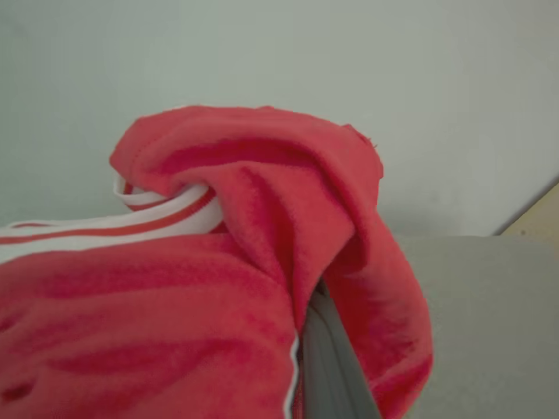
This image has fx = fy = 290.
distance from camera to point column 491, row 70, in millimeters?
440
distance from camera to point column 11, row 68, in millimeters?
327
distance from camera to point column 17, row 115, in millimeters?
357
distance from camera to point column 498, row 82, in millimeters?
457
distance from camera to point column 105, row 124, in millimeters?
392
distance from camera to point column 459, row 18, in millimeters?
379
